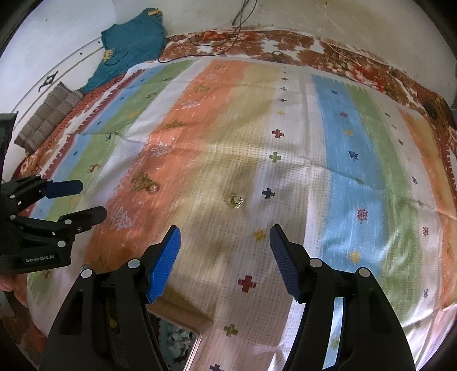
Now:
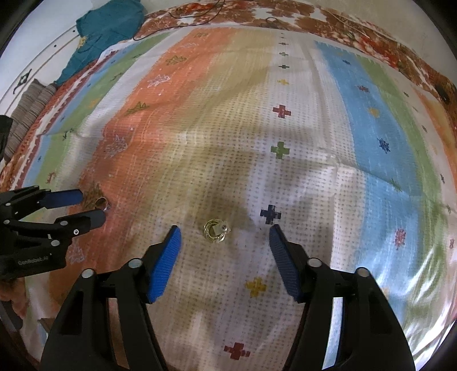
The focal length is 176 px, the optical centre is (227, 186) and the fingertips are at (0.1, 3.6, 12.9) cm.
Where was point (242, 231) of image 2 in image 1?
[251, 201]
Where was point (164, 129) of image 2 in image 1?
[199, 141]
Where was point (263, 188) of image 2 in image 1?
[264, 178]
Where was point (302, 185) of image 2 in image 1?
[288, 177]
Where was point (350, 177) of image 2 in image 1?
[319, 173]
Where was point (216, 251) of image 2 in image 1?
[235, 213]
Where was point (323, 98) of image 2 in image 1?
[308, 123]
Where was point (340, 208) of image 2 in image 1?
[313, 192]
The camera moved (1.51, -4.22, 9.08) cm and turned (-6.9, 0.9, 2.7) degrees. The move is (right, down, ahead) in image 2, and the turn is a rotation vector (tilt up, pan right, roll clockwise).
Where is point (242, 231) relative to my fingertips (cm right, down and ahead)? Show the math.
Match in image 1: (251, 201)
Lens distortion: small
Without the rotation = (251, 201) rotated by (6.9, -0.9, -2.7) degrees = (248, 179)
Disparity in y = 179 - 231 = -52 px
Pixels from centre = 179 - 186 = -7 px
Depth = (focal length * move down - pixels from centre * move ahead) / disparity = (176 * (-4.22) - (-7) * 9.08) / (-52) = (-742.72 - (-63.56)) / (-52) = -679.16 / (-52) = 13.1 cm
Right of the camera = (x - centre x) * depth / focal length = (242 - 227) * 13.1 / 176 = 1.1 cm
Down from the camera = (y - centre y) * depth / focal length = (231 - 186) * 13.1 / 176 = 3.3 cm
Offset = (right, down, depth) - fingertips = (1.1, 3.3, 13.1) - (0.1, 3.6, 12.9) = (1.0, -0.3, 0.2) cm
Between the fingers? yes
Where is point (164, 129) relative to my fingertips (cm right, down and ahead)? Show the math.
Match in image 1: (199, 141)
Lens distortion: too large to triangulate
Depth ≈ 17.9 cm
Right of the camera ≈ -7.1 cm
Down from the camera ≈ -6.4 cm
Offset = (right, down, depth) - fingertips = (-7.1, -6.4, 17.9) - (0.1, 3.6, 12.9) = (-7.2, -10.0, 5.0) cm
Between the fingers? no
